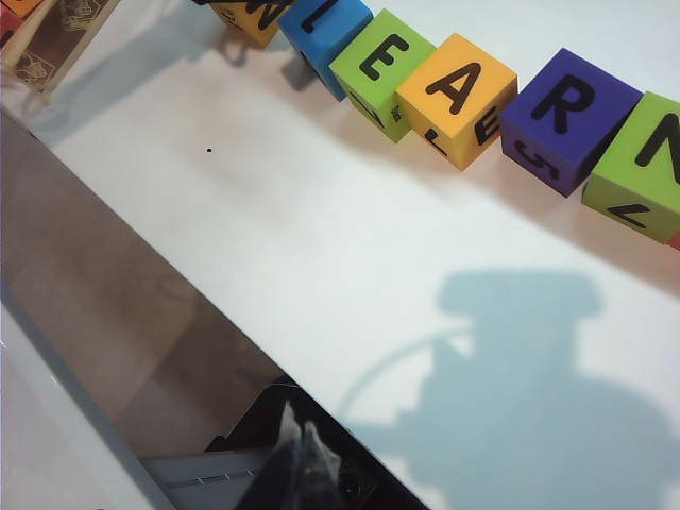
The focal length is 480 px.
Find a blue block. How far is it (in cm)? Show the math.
Position in the image: (558, 126)
Endpoints: (524, 90), (606, 146)
Span in pixels = sqrt((606 - 524)^2 + (146 - 90)^2) = 99 px
Physical span ≈ 5.3 cm
Distance = focal length * physical span / span in pixels = 480 * 5.3 / 99 = 25.7 cm
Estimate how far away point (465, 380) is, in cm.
29.2
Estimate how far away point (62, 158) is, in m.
0.46
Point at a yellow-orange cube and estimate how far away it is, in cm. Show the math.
Position in the image: (454, 98)
Endpoints: (424, 61), (498, 134)
Span in pixels = sqrt((498 - 424)^2 + (134 - 61)^2) = 104 px
Physical span ≈ 6.6 cm
Distance = focal length * physical span / span in pixels = 480 * 6.6 / 104 = 30.5 cm
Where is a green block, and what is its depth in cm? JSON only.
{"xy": [388, 50], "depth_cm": 30.4}
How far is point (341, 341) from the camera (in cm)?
32.4
